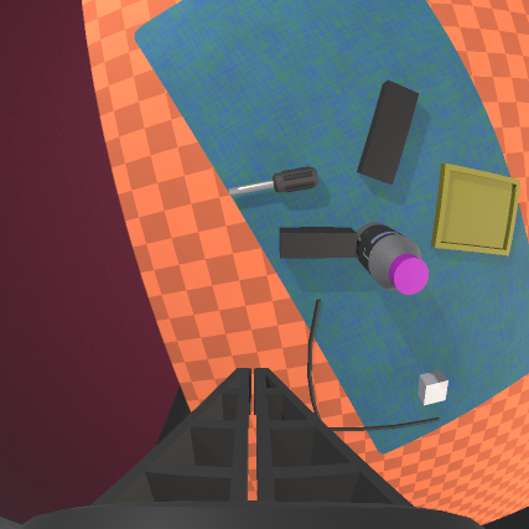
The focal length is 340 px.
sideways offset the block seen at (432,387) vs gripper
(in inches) Right by 8.8 inches
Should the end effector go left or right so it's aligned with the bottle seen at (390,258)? Right
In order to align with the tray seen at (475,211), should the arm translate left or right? Right
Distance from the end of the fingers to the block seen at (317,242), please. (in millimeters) Approximately 220 millimeters
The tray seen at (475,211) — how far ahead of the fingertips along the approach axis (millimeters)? Approximately 228 millimeters
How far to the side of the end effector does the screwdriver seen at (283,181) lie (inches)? Right by 1.1 inches
